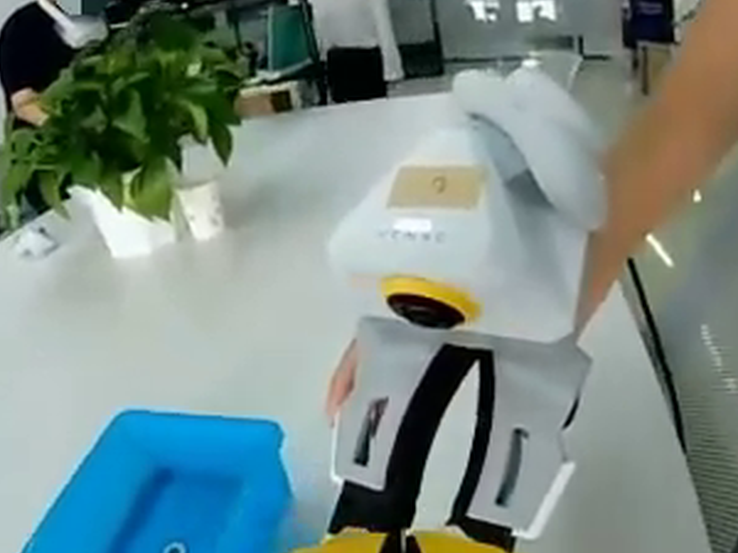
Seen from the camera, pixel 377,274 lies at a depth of 13.5 centimetres.
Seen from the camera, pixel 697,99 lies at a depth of 19.4 centimetres.
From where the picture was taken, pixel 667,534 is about 22.0 centimetres away.
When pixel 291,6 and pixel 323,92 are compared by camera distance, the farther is pixel 323,92.
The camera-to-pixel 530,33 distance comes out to 499.2 centimetres.
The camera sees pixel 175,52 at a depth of 62.0 centimetres.
